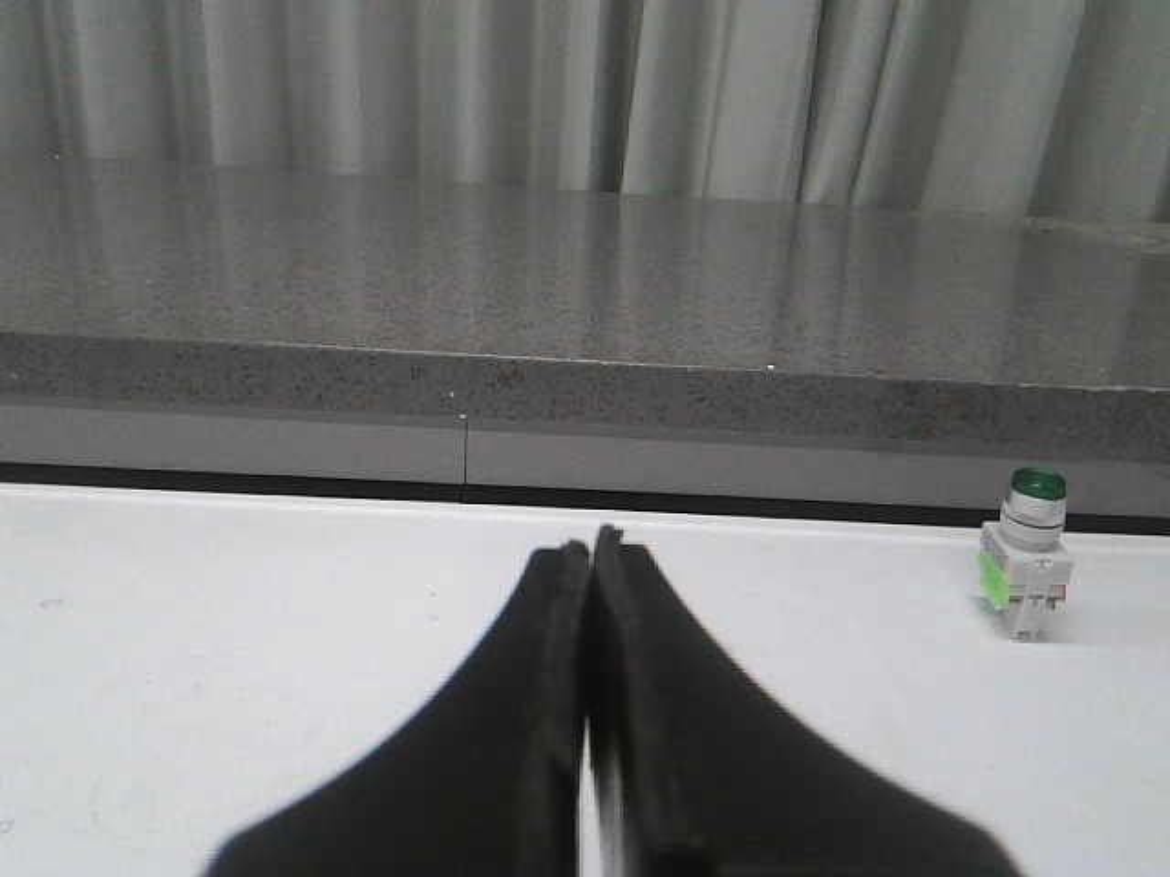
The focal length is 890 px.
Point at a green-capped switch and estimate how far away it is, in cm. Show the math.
Pixel: (1028, 580)
Endpoints: (1026, 468), (1026, 638)
Apparent size = 638 − 468 = 170 px
True size ≈ 8.5 cm
Distance from the camera = focal length × true size ÷ apparent size = 890 × 8.5 ÷ 170 = 44.5 cm
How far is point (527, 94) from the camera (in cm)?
109.6
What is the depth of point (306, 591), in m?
0.45
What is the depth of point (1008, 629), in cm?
44.9
